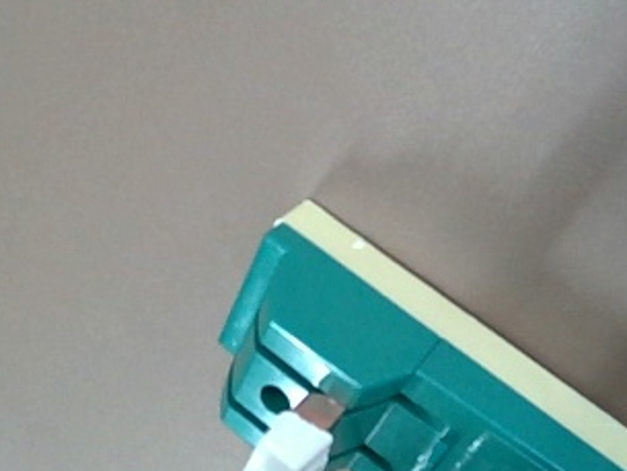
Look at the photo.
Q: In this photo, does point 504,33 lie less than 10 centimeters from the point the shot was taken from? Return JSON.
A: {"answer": false}
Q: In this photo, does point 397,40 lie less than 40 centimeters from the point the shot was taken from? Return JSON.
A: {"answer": true}
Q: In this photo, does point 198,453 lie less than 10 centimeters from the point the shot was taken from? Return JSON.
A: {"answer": false}
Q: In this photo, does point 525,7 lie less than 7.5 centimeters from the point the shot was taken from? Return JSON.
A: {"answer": false}
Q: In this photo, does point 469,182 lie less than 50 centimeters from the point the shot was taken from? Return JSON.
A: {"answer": true}
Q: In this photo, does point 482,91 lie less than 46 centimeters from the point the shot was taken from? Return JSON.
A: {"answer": true}
